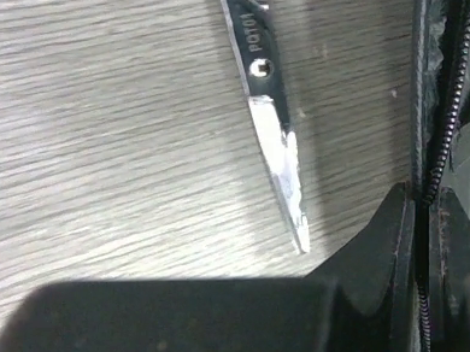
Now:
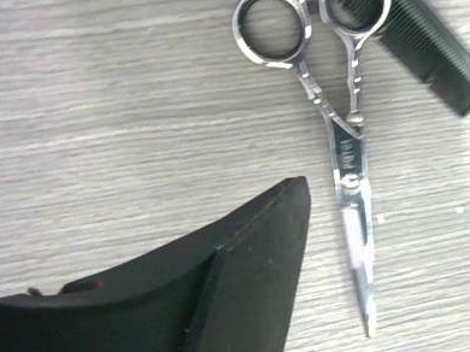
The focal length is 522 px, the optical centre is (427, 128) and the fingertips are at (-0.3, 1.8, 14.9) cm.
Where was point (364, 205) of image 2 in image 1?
[279, 99]
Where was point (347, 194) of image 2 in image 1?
[256, 86]
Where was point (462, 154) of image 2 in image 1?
[393, 25]
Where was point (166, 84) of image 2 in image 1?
out of view
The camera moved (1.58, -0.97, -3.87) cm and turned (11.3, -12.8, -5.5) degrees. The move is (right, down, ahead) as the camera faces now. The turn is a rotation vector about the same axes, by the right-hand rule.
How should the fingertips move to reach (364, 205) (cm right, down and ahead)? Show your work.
In image 1: (279, 99)
Lens distortion: small
With the camera's turn undone = (279, 99) rotated by (-11.3, 12.8, 5.5) degrees = (397, 194)
Parallax in x = 397 - 364 = 33 px
Pixels from centre = 397 - 427 = -30 px
Depth = (focal length × move right - pixels from centre × move ahead) / parallax = (522 × 1.58 - (-30) × (-3.87)) / 33 = (824.76 - 116.1) / 33 = 708.66 / 33 = 21.5 cm
Right of the camera = (x - centre x) × depth / focal length = (364 - 427) × 21.5 / 522 = -2.6 cm
Down from the camera = (y - centre y) × depth / focal length = (205 - 128) × 21.5 / 522 = 3.2 cm
From the fingertips = (right, down, depth) - fingertips = (-2.6, 3.2, 21.5) - (-0.3, 1.8, 14.9) = (-2.3, 1.4, 6.6) cm
Would closing now pinch that exact spot? no
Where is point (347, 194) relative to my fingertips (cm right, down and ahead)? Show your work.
In image 1: (256, 86)
Lens distortion: small
With the camera's turn undone = (256, 86) rotated by (-11.3, 12.8, 5.5) degrees = (378, 179)
Parallax in x = 378 - 347 = 31 px
Pixels from centre = 378 - 427 = -49 px
Depth = (focal length × move right - pixels from centre × move ahead) / parallax = (522 × 1.58 - (-49) × (-3.87)) / 31 = (824.76 - 189.63) / 31 = 635.13 / 31 = 20.5 cm
Right of the camera = (x - centre x) × depth / focal length = (347 - 427) × 20.5 / 522 = -3.1 cm
Down from the camera = (y - centre y) × depth / focal length = (194 - 128) × 20.5 / 522 = 2.6 cm
From the fingertips = (right, down, depth) - fingertips = (-3.1, 2.6, 20.5) - (-0.3, 1.8, 14.9) = (-2.8, 0.8, 5.6) cm
Would closing now pinch that exact spot? no
